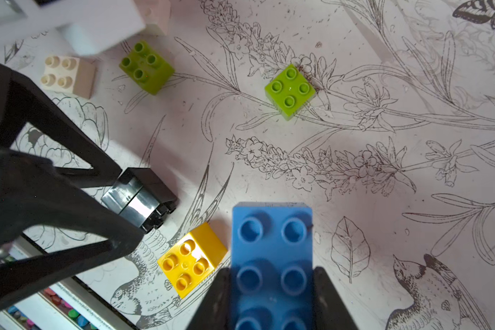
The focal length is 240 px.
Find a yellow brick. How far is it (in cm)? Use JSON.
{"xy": [192, 259], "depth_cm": 17.6}
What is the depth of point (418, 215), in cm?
20.6
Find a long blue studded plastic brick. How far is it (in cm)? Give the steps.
Location: (270, 321)
Opposite edges: (232, 282), (311, 282)
Size in pixels = 311 - 232 = 79 px
Physical size ~ 2.8 cm
Depth = focal length * physical size / size in pixels = 240 * 2.8 / 79 = 8.5 cm
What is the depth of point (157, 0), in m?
0.22
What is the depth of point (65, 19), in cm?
8.9
